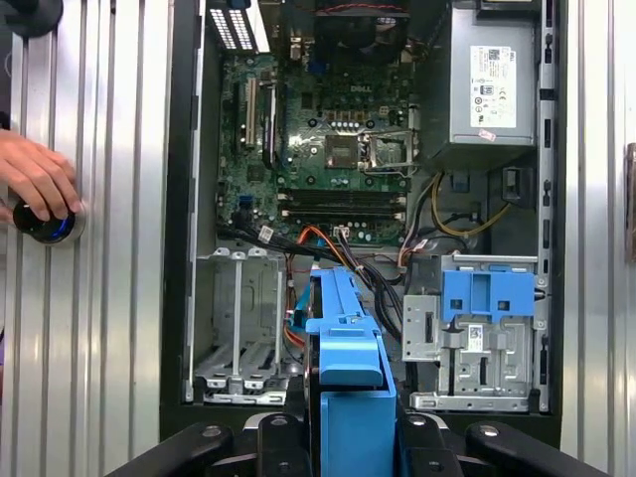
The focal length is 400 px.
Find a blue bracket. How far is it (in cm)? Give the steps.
Position in the image: (495, 293)
Endpoints: (442, 294), (534, 294)
Apparent size = 534 − 442 = 92 px
Actual size ≈ 8.2 cm
Distance from the camera = focal length × actual size ÷ apparent size = 400 × 8.2 ÷ 92 = 35.7 cm
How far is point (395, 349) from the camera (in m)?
0.50
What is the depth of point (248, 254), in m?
0.36
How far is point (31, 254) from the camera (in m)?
0.53
